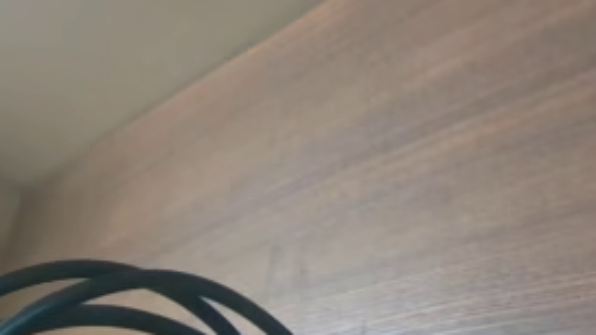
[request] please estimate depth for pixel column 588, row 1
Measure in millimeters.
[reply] Approx. 501mm
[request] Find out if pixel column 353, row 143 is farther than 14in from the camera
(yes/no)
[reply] Yes
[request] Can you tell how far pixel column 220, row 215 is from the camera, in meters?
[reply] Approx. 0.689m
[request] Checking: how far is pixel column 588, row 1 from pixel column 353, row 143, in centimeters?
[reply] Approx. 20.2cm
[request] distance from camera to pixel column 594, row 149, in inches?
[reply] Approx. 17.3in
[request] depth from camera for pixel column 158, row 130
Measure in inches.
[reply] Approx. 35.0in
